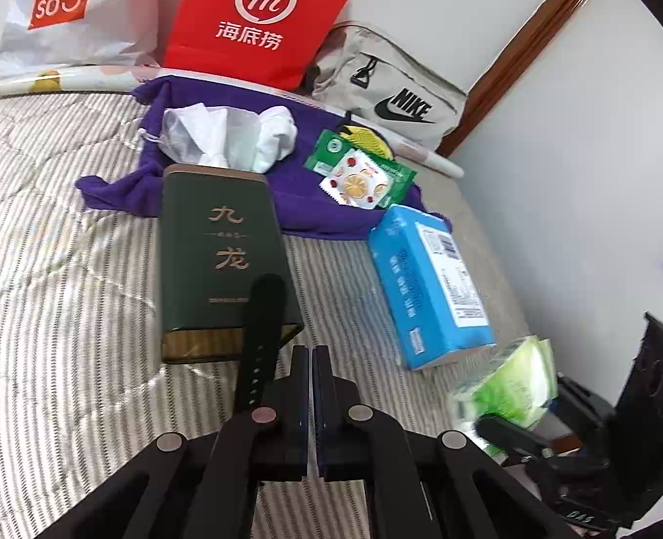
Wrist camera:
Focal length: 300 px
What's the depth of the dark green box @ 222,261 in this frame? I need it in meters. It's roughly 0.15 m from the lens.
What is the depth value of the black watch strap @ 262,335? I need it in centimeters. About 14 cm.
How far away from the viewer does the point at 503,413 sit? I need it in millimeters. The point at 503,413 sits about 139 mm away.
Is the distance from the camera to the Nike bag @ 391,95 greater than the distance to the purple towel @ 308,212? Yes
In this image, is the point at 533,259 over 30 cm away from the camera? Yes
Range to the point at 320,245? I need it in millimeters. I'd say 296 mm.
